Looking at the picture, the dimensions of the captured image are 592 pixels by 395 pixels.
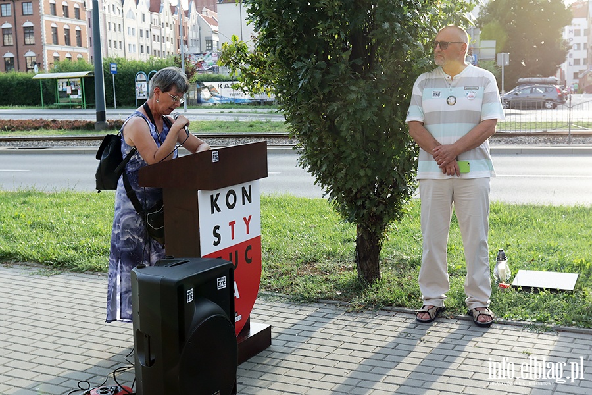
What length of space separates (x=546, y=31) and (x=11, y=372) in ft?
211

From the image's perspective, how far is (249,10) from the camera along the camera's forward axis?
17.7 feet

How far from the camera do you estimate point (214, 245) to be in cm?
417

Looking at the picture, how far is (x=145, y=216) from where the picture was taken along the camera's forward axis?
4.50 meters

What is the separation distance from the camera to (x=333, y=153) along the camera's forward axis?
17.8 ft

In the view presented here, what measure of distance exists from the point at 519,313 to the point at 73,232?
18.6 ft

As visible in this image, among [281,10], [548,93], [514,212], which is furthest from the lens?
[548,93]

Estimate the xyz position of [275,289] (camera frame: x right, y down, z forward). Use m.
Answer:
(-0.19, 0.85, 6.12)

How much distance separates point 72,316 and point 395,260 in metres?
3.12

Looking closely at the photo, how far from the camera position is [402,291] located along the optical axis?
5.62m

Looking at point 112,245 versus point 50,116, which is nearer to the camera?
point 112,245

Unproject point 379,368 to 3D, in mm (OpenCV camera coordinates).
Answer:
(538, 1098, 4246)

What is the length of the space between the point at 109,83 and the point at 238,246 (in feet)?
159

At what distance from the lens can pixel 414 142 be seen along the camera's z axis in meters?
5.53

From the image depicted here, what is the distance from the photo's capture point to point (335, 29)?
16.5 ft

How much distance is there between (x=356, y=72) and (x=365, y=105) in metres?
0.47

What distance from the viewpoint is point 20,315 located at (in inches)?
219

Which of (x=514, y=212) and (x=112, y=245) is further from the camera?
(x=514, y=212)

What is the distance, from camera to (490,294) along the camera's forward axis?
16.7 feet

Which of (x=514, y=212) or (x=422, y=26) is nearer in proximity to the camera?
(x=422, y=26)

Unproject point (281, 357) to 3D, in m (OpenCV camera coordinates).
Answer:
(-0.10, 1.09, 4.52)

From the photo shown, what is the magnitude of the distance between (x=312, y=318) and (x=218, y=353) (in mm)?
2077

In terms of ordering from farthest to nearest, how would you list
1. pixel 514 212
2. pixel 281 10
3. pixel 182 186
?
1. pixel 514 212
2. pixel 281 10
3. pixel 182 186
